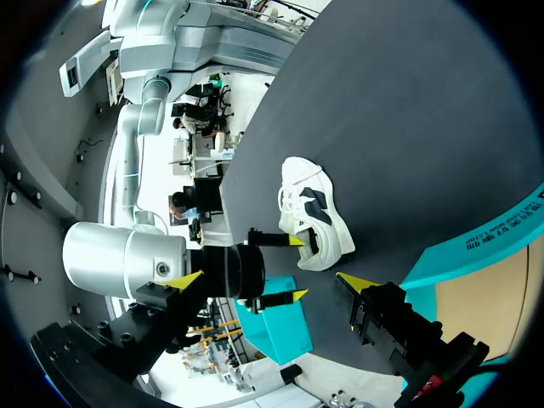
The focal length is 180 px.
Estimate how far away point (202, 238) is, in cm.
265.9
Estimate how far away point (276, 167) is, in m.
0.59
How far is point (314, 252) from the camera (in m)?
0.39
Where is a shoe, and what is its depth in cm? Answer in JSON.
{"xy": [316, 218], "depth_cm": 34.9}
